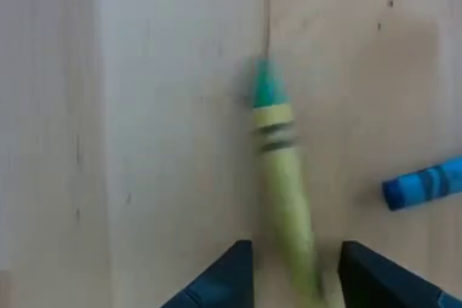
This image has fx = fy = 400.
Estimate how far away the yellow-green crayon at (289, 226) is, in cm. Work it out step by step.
Real span ≈ 1.0 cm
Edge pixels: (272, 230), (310, 223)
Span in pixels = √((310 − 272)² + (230 − 223)²) = 39 px
Distance = focal length × real span ÷ span in pixels = 400 × 1.0 ÷ 39 = 10.3 cm
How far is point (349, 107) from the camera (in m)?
0.101
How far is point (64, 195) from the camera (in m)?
0.107
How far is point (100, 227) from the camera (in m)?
0.108
